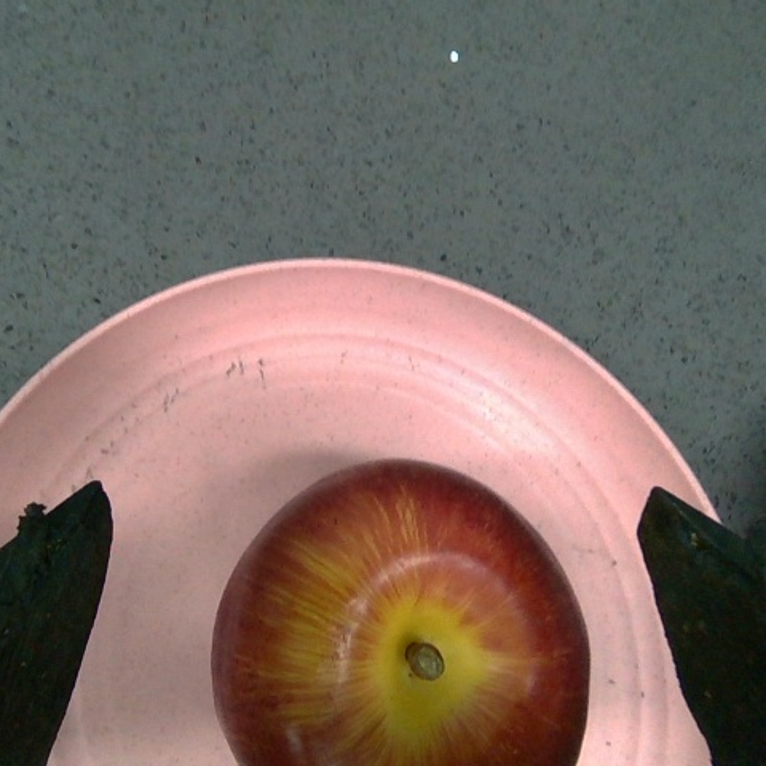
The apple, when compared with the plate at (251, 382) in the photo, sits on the right.
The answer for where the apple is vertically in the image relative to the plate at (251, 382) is down.
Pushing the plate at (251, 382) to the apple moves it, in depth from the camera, closer
